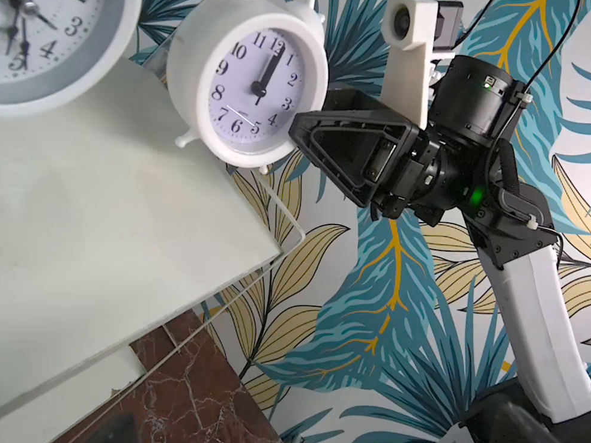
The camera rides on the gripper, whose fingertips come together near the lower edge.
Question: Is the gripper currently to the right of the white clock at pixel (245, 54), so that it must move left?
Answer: yes

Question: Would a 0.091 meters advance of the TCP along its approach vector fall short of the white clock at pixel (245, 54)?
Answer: yes

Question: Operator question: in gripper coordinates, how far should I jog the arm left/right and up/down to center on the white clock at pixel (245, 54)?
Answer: left 0.038 meters, then up 0.053 meters

